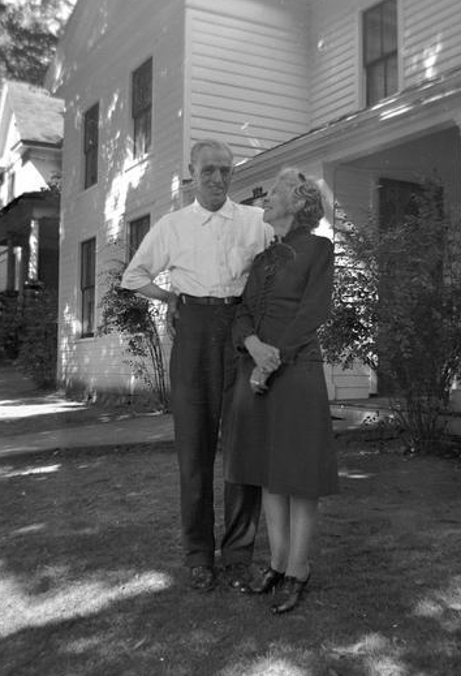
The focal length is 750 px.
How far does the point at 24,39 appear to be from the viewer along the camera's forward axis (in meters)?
17.2

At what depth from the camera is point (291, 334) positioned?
10.1 ft

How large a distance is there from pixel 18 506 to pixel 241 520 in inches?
95.1

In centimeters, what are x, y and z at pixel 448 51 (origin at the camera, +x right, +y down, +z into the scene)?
(283, -371, 982)

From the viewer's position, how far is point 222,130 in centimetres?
1168

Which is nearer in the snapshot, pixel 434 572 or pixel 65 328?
pixel 434 572

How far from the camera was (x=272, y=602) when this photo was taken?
3153mm

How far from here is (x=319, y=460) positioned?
10.2ft

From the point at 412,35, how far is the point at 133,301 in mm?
5321

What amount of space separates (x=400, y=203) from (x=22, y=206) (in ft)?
41.5

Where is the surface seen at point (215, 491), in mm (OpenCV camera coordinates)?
(-109, 1122, 5463)

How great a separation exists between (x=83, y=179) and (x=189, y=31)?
4771mm

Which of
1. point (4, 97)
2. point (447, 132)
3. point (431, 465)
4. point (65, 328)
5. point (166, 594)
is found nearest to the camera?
point (166, 594)

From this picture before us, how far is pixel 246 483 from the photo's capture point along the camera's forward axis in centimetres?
327

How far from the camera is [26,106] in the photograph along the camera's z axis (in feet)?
82.4

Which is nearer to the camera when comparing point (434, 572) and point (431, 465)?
point (434, 572)

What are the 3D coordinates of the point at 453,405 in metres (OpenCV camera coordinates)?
(2.10, 0.64, 7.05)

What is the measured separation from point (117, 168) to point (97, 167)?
1.42m

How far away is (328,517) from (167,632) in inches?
72.0

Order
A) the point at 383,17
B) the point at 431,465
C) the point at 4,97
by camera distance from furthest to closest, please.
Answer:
the point at 4,97 → the point at 383,17 → the point at 431,465

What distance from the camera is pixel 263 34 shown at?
1210 centimetres

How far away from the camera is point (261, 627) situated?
295cm
